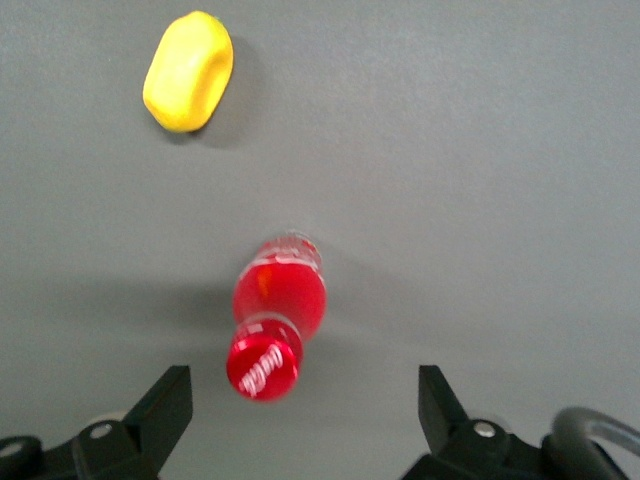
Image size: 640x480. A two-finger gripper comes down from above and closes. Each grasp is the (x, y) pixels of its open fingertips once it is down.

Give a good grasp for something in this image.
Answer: [[212, 322], [325, 342]]

